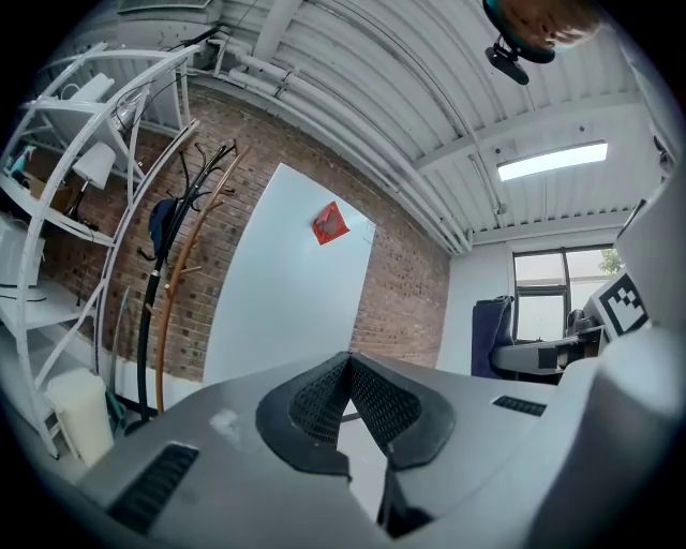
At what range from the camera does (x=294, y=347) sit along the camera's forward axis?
0.510 metres

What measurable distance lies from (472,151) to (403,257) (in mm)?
1365

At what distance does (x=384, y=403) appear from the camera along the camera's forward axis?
0.235 ft

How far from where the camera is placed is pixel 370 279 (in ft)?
5.162

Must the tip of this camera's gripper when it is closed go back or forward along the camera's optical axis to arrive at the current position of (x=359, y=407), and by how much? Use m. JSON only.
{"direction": "back", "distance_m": 0.022}

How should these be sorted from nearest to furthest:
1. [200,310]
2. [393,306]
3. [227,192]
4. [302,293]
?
[302,293], [227,192], [200,310], [393,306]

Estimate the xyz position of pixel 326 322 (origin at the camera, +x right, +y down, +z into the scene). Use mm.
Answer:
(-74, 188, 593)

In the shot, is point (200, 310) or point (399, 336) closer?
point (200, 310)

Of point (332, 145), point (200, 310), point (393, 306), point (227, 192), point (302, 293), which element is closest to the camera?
point (302, 293)

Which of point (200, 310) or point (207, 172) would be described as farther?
point (200, 310)

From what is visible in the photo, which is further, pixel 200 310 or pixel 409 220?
pixel 409 220

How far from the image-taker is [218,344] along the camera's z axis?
14.67 inches

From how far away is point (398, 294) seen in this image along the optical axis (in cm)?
181.4

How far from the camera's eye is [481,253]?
242.6 cm

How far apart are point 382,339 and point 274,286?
4.738ft

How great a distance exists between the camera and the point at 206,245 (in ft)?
2.669

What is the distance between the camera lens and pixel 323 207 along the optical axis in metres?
0.605

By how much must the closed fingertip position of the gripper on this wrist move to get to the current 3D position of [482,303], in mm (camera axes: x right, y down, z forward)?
(142, -18, 37)

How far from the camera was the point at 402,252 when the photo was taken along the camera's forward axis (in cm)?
191.6

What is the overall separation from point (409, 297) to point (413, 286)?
0.155 m

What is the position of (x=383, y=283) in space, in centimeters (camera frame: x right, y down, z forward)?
(38.7, 11.9, 167.6)

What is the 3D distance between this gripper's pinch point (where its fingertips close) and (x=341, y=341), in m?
0.567

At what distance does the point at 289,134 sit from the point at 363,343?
2049 millimetres

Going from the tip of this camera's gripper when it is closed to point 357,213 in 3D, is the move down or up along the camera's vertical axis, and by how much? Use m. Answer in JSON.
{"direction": "up", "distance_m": 0.318}

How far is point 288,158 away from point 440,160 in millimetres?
1460

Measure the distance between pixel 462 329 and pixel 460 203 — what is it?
2.026m

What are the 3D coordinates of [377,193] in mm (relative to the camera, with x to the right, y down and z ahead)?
(361, -899, 1735)
